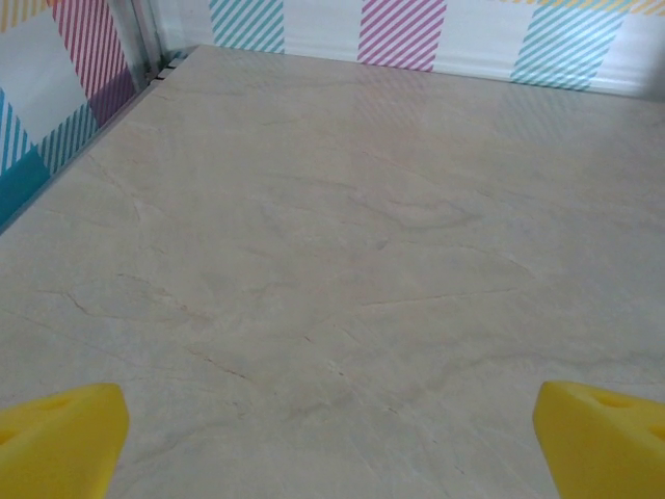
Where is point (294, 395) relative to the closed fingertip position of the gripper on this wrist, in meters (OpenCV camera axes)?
(-0.017, 0.039, 0.117)

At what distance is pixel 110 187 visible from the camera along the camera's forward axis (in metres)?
0.313

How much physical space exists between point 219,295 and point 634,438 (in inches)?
8.54

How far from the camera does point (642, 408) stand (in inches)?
2.97

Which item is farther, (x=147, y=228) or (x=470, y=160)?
(x=470, y=160)

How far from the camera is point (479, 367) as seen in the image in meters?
0.223

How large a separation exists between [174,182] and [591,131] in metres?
0.390

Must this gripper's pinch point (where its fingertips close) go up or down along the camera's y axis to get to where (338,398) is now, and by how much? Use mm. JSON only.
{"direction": "down", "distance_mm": 41}

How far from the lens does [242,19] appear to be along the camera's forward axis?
0.465 m

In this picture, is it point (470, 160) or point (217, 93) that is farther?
point (217, 93)

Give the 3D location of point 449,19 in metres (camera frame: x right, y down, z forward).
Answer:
(0.130, -0.246, 0.429)

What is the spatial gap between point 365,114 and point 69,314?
0.986 ft

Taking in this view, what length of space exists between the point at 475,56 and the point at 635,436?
1.545 ft

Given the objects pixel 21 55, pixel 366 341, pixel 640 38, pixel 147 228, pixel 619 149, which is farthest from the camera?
pixel 640 38

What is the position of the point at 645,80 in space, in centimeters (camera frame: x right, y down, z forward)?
(34.6, -18.5, 43.8)

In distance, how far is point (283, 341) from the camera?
23.0 cm

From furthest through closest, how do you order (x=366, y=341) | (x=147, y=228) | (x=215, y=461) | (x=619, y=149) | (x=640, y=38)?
(x=640, y=38) > (x=619, y=149) > (x=147, y=228) > (x=366, y=341) > (x=215, y=461)

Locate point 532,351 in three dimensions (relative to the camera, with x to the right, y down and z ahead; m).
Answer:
(0.117, 0.057, 0.231)

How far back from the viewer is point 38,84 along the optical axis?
0.362 metres

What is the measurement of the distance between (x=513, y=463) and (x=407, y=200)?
0.188 metres

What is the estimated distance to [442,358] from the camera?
0.227 metres

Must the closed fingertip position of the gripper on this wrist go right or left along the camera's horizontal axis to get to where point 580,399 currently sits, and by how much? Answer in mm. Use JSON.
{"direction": "right", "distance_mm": 49}

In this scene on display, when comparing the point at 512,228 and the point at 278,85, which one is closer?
the point at 512,228

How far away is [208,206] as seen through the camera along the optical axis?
0.302m

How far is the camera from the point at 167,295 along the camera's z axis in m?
0.248

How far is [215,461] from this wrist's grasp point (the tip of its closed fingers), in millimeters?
124

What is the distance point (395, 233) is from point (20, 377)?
0.237 metres
